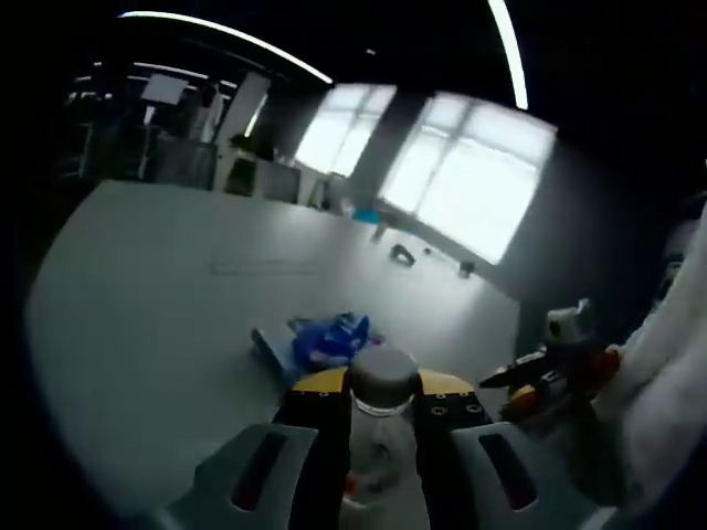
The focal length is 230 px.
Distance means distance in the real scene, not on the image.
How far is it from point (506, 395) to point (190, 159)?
5.950 feet

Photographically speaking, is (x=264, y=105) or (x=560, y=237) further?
(x=264, y=105)

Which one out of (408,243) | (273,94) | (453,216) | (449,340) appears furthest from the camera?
(273,94)

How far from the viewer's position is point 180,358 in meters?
0.20

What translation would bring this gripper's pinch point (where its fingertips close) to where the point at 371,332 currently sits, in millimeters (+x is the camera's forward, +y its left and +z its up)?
(278, 2, -58)

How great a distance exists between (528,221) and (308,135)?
3.84m

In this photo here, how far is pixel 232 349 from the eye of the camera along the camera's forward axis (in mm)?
258

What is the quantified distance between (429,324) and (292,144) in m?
4.58

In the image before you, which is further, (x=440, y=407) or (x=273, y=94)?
(x=273, y=94)

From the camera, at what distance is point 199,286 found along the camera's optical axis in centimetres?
31.9

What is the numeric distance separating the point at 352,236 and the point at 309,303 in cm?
67.0

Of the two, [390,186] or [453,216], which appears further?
[390,186]

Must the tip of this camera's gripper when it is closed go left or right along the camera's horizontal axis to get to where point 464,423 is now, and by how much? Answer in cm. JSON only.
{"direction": "right", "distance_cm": 3.2}

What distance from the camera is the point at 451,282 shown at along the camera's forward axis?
116.6cm

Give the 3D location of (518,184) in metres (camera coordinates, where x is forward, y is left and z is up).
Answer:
(2.114, -1.589, 0.943)

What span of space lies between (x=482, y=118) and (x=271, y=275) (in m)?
2.99

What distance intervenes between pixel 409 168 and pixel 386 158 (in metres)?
0.40

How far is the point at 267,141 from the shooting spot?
4334 mm

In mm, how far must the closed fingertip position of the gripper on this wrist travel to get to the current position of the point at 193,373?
226

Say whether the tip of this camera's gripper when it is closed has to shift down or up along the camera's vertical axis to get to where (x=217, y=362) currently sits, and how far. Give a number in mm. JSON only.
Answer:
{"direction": "down", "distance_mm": 63}

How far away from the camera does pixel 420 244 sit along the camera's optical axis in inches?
71.12

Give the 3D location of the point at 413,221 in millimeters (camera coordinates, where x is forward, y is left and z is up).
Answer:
(2777, -478, 595)

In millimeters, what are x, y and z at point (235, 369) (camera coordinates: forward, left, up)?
(235, 170, -121)

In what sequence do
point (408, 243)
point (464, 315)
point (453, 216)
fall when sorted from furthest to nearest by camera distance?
point (453, 216) > point (408, 243) > point (464, 315)

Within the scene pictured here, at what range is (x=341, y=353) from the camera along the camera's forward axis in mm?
316

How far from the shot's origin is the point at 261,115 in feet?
14.92

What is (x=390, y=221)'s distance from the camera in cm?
292.9
